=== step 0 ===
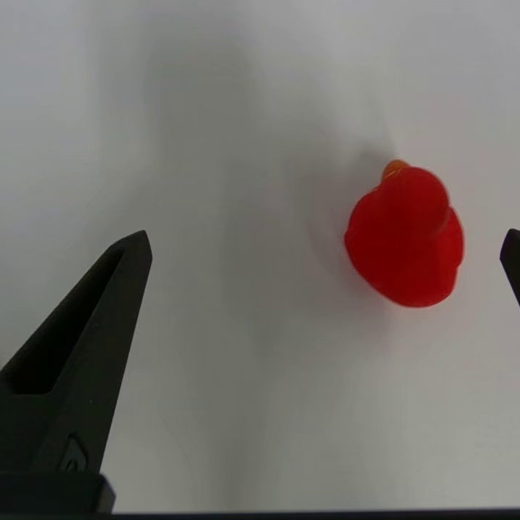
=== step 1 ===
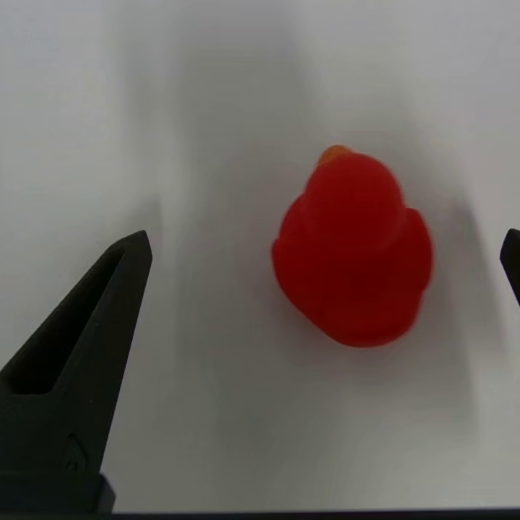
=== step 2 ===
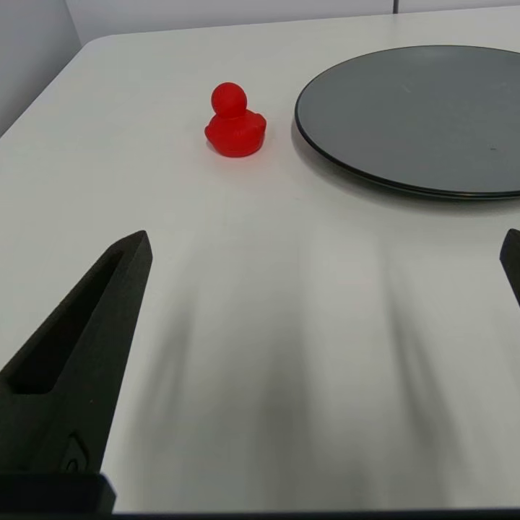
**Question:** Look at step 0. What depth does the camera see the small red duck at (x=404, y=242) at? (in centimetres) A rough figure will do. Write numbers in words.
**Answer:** Sixteen centimetres

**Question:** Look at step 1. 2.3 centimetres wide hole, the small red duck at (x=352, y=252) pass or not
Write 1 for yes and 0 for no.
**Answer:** 0

